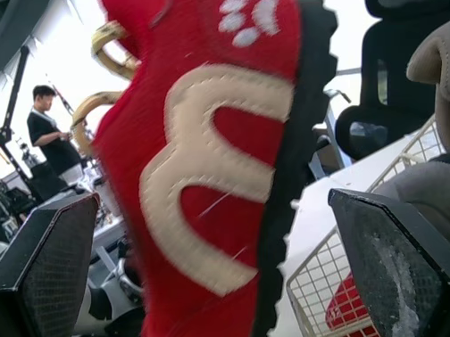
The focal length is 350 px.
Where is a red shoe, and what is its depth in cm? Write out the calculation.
Location: (204, 146)
Edge pixels: (102, 161), (303, 169)
Size in pixels = sqrt((303 - 102)^2 + (169 - 161)^2) = 201 px
Physical size: about 6.4 cm
Distance from the camera = focal length * physical size / size in pixels = 350 * 6.4 / 201 = 11.1 cm
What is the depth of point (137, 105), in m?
0.109
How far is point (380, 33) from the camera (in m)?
1.054
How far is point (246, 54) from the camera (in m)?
0.109
